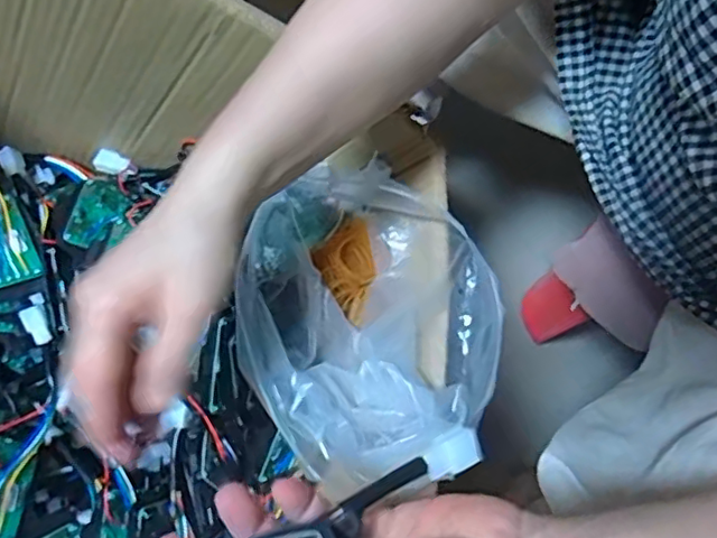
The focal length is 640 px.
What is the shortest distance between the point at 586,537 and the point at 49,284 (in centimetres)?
45.1

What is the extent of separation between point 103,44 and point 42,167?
0.205 metres

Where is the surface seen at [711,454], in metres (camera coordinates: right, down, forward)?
(0.185, 0.097, 0.333)

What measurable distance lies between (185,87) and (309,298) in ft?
0.647

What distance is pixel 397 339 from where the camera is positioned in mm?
428

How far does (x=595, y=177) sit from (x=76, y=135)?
0.452 meters

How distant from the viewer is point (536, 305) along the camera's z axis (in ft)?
2.642

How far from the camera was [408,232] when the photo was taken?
485 mm

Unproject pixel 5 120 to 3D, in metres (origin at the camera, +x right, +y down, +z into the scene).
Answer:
(-0.321, -0.135, 0.577)

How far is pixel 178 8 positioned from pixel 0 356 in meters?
0.350

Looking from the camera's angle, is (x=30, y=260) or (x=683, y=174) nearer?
(x=683, y=174)

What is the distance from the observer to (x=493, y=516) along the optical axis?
231mm

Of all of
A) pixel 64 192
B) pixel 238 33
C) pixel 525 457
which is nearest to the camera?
pixel 238 33

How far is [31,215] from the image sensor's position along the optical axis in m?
0.551

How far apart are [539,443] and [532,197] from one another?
0.321m

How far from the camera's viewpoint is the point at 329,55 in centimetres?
34.1

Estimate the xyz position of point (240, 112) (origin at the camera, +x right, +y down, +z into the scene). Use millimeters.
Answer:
(-62, -81, 331)

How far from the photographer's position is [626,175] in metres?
0.427

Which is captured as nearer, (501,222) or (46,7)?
(46,7)

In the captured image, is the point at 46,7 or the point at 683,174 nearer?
the point at 683,174

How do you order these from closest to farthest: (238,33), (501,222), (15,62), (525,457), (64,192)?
(238,33), (15,62), (64,192), (525,457), (501,222)

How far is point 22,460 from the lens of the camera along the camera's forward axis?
488mm

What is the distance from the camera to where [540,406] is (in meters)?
0.754
